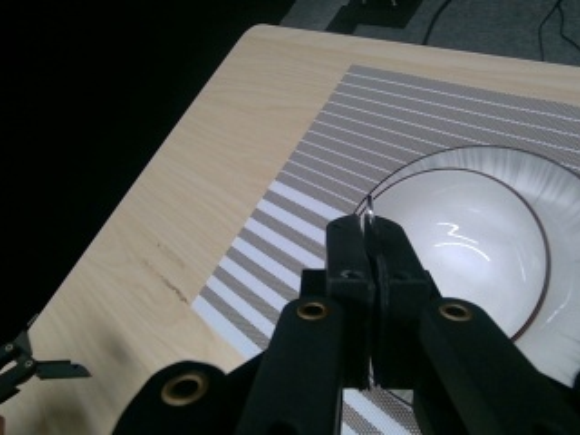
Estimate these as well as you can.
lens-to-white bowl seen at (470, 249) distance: 249 mm
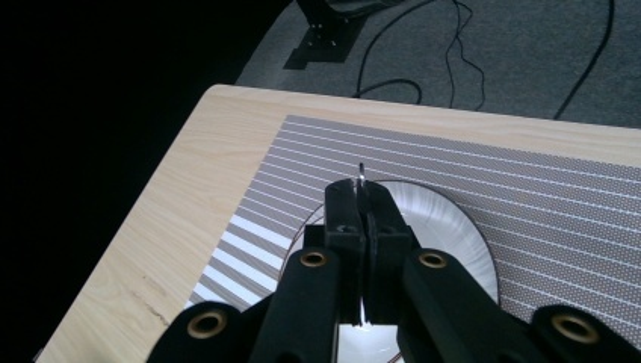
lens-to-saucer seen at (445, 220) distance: 276 mm
